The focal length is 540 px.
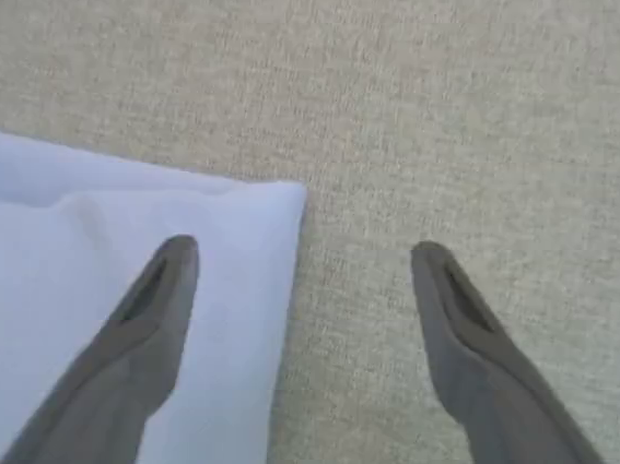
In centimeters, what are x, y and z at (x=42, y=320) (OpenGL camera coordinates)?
(-8.1, -2.7, -15.9)

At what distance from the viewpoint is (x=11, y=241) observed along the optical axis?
0.531 feet

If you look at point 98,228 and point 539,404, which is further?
point 98,228

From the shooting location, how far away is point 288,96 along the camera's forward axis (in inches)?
6.70

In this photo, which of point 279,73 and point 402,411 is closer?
point 402,411

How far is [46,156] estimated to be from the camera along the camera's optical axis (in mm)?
172

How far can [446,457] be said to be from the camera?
0.146 m

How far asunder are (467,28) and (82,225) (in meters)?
0.134

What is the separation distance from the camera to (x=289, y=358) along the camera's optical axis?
156mm

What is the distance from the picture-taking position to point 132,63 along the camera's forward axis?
7.08 inches

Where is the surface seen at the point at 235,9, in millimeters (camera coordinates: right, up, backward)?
(-25, 76, -179)

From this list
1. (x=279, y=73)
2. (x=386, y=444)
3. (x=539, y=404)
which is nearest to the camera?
(x=539, y=404)

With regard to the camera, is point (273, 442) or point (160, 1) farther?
point (160, 1)

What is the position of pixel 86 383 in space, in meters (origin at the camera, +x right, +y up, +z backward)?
(-0.030, -0.020, -0.071)

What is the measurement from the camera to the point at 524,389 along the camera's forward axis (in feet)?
0.251

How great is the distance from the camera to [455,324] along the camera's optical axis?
0.288 feet

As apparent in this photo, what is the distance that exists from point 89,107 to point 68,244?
0.050 meters

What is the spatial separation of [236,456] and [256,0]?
0.474 ft

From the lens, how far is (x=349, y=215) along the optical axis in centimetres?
16.0

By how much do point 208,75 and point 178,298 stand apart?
0.106 meters

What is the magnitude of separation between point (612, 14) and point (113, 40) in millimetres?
163

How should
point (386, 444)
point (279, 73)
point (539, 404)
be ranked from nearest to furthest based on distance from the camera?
point (539, 404) < point (386, 444) < point (279, 73)

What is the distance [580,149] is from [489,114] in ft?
0.089
